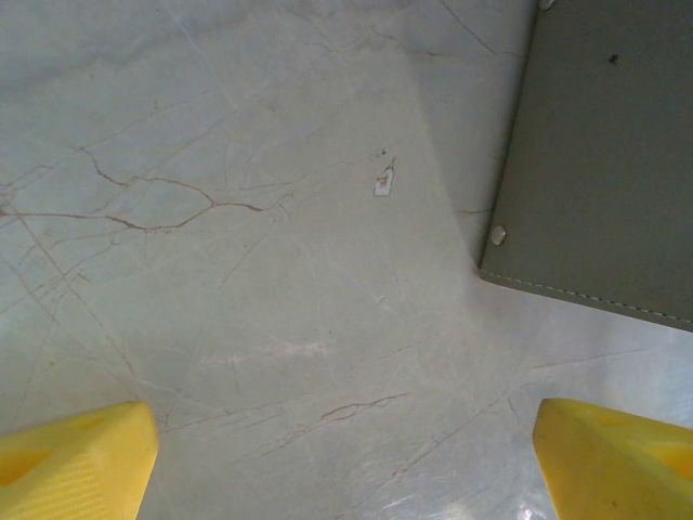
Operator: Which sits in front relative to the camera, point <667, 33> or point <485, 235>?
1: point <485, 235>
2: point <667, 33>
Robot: 2
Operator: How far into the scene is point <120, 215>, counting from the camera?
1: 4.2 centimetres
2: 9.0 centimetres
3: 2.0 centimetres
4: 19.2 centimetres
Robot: 2
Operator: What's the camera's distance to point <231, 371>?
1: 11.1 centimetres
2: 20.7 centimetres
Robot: 1
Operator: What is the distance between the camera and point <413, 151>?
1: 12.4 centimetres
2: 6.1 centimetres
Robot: 1
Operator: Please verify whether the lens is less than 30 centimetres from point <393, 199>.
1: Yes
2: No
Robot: 1
